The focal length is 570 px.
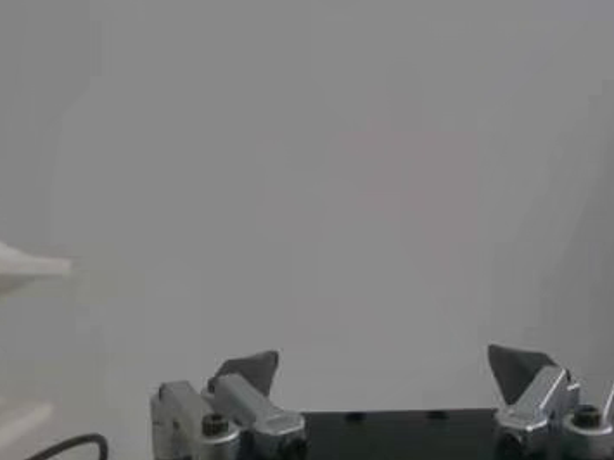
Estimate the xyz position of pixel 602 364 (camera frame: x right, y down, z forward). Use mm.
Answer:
(287, 130, 522)

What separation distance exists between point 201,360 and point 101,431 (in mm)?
103

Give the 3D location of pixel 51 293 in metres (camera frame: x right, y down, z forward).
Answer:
(-0.216, 0.054, 0.511)

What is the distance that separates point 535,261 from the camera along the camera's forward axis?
0.526 m

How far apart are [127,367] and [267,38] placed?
317mm

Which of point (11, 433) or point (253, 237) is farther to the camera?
point (253, 237)

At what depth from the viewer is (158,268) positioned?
516mm

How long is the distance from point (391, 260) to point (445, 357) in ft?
0.339

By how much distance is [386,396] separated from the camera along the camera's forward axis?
0.515 m

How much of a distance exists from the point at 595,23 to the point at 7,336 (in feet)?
2.028

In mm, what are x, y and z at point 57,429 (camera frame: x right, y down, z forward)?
(-211, 171, 508)

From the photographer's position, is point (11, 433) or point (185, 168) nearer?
point (11, 433)

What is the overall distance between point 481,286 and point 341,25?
0.277 metres

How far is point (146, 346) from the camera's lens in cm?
51.2

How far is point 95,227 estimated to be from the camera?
0.516 metres

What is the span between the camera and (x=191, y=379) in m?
0.513

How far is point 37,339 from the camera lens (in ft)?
1.672

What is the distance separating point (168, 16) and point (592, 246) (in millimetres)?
450

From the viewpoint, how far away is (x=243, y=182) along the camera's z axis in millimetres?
522

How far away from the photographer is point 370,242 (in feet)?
1.715
